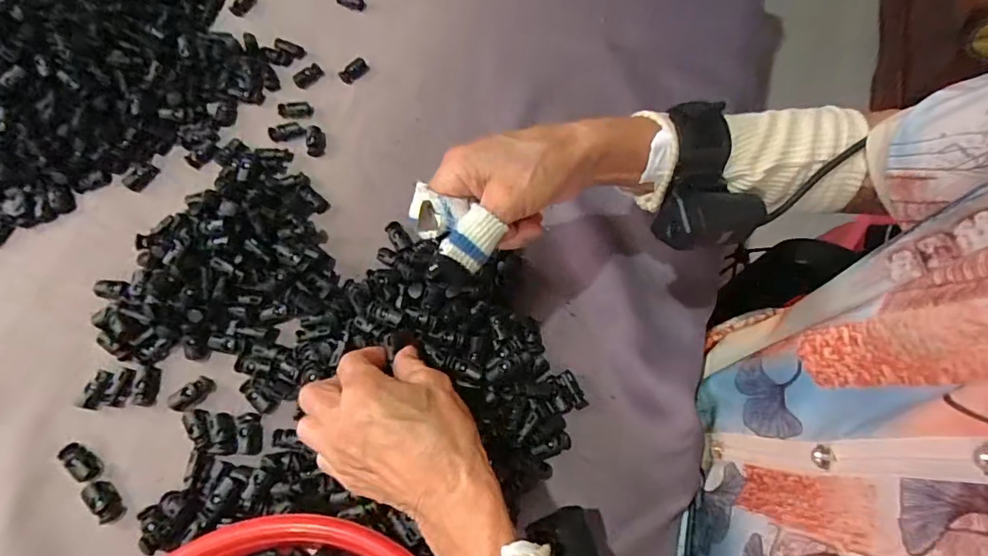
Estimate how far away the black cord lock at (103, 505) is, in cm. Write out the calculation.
Edges: (89, 482), (117, 521)
Real size: about 3.2 cm
Size in pixels = sqrt((117 - 89)^2 + (521 - 482)^2) = 48 px
Focal length: about 520 px
Depth = focal length * real size / size in pixels = 520 * 3.2 / 48 = 34.7 cm
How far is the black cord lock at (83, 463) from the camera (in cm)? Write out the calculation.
Edges: (66, 444), (95, 479)
Real size: about 3.1 cm
Size in pixels = sqrt((95 - 66)^2 + (479 - 444)^2) = 45 px
Depth = focal length * real size / size in pixels = 520 * 3.1 / 45 = 35.8 cm
